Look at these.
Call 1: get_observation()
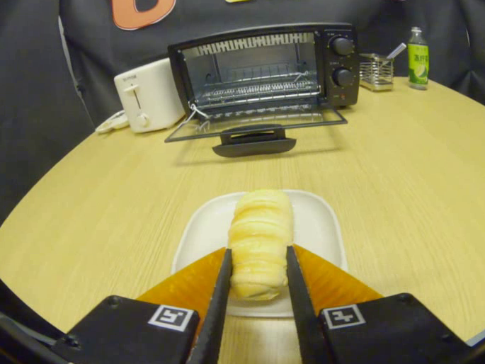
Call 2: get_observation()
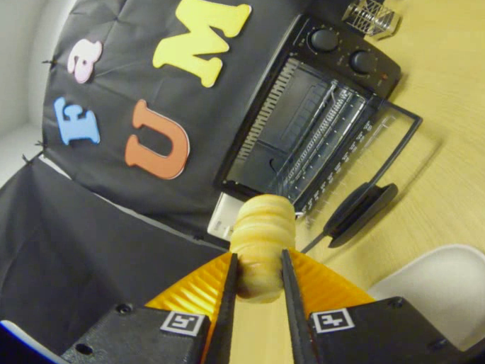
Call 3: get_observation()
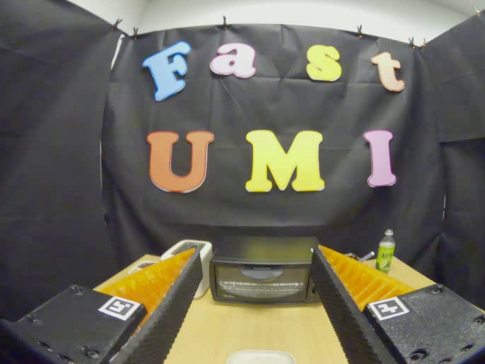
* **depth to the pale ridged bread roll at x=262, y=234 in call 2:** 150 millimeters
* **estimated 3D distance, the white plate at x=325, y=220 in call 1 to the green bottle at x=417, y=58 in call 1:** 581 millimeters
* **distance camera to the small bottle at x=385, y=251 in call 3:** 660 millimeters
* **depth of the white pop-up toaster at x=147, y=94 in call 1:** 408 millimeters
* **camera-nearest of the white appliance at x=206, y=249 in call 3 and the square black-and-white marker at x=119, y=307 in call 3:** the square black-and-white marker
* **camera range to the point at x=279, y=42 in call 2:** 562 millimeters
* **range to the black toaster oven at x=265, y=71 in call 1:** 532 millimeters
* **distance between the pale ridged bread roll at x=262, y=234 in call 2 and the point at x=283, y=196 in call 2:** 250 millimeters
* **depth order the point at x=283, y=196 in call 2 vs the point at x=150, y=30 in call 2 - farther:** the point at x=150, y=30 in call 2
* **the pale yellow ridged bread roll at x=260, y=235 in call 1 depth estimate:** 148 millimeters
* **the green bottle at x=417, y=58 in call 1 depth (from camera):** 387 millimeters
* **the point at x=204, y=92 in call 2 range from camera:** 712 millimeters
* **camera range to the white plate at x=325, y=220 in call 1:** 192 millimeters
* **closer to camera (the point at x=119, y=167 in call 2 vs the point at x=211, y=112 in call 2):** the point at x=211, y=112 in call 2
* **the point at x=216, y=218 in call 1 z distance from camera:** 227 millimeters
